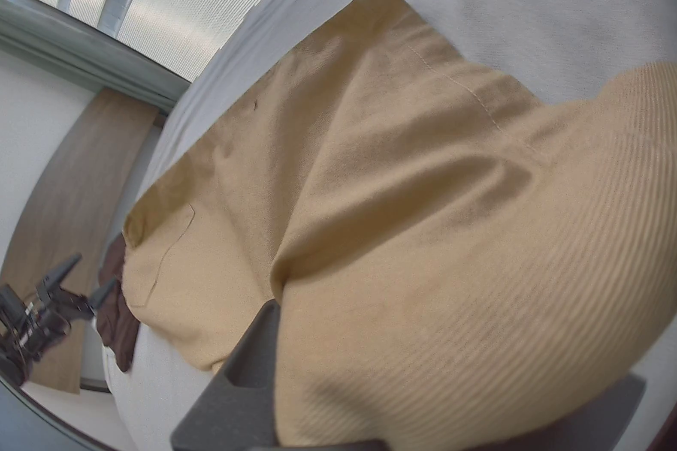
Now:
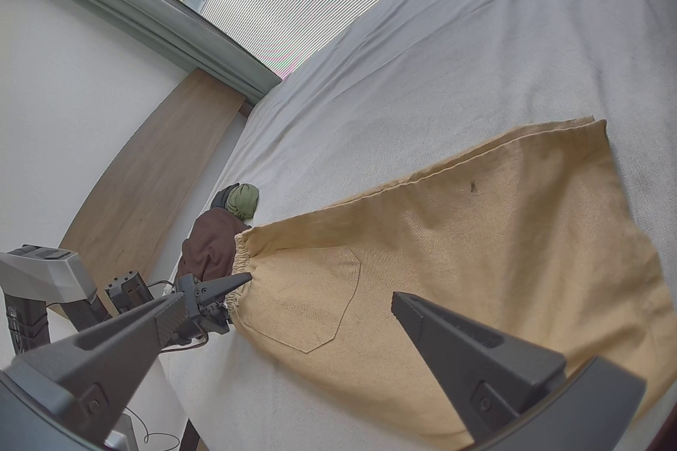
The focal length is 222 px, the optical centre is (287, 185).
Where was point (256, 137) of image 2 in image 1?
[165, 145]
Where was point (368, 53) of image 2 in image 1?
[254, 30]
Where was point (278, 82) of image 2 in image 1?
[188, 86]
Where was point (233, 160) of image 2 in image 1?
[149, 173]
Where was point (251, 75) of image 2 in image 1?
[161, 85]
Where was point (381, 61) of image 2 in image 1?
[261, 32]
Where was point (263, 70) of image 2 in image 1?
[173, 78]
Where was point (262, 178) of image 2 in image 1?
hidden
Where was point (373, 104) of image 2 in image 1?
[248, 73]
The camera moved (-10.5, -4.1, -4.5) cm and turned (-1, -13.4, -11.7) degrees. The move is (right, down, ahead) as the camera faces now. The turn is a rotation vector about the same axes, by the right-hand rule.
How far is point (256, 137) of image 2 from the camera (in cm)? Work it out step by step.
Same point in image 1: (165, 145)
Lens distortion: too large to triangulate
Depth ~ 90.6 cm
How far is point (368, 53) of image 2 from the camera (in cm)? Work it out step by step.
Same point in image 1: (254, 30)
Lens distortion: too large to triangulate
Depth ~ 51.7 cm
